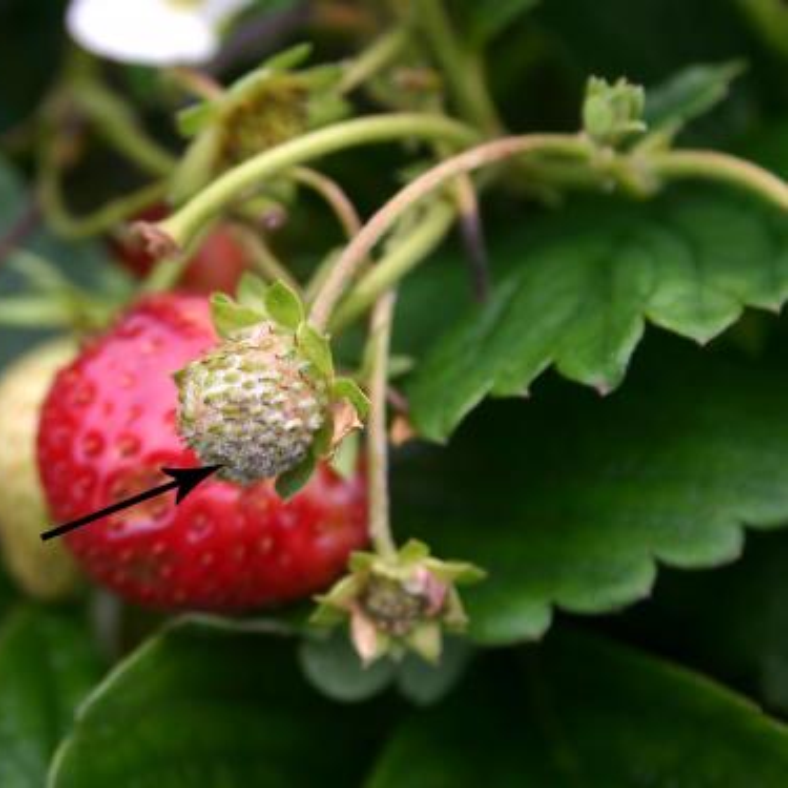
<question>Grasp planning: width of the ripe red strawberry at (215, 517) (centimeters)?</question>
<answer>~3 cm</answer>
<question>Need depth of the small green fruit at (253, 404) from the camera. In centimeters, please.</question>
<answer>~20 cm</answer>
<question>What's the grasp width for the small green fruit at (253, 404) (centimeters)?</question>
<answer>~1 cm</answer>
